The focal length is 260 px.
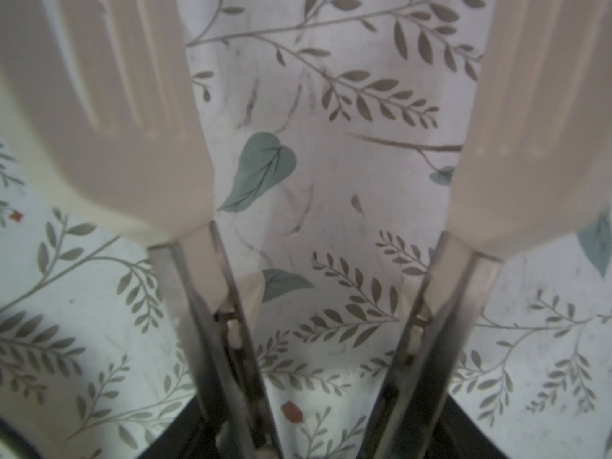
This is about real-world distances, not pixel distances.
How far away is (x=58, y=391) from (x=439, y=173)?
161 mm

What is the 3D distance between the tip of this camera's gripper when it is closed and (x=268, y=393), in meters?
0.024

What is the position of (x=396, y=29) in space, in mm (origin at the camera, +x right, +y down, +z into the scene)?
(32, -66, 88)

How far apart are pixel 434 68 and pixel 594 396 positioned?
13.9 centimetres

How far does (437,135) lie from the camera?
0.091m

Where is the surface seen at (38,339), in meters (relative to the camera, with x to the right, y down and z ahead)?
(-0.097, 0.037, 0.101)

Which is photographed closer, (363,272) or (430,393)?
(430,393)

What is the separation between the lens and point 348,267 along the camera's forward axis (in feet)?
0.316

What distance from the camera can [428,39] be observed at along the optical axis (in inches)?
3.44

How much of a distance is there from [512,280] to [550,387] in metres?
0.046

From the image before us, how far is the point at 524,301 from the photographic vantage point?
0.096 metres

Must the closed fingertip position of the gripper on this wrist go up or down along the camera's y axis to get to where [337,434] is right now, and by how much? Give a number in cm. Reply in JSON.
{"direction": "down", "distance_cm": 2.7}

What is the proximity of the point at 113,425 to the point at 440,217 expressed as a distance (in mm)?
144

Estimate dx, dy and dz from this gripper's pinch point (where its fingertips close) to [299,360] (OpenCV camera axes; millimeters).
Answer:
(-9, -2, 4)

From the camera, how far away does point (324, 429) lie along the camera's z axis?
0.337 ft

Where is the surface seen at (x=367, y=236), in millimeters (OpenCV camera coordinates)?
(23, 2, 95)

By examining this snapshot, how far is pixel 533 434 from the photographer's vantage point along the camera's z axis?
0.101m

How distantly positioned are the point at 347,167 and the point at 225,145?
44 mm

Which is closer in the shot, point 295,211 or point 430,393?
point 430,393

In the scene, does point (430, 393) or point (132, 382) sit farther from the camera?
point (132, 382)

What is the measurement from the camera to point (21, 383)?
10.3 cm

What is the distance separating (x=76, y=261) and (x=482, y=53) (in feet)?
0.533

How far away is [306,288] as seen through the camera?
0.097 metres

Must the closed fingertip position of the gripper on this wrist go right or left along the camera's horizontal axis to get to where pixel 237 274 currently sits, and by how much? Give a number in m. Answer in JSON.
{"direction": "left", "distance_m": 0.032}

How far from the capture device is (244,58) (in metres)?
0.090
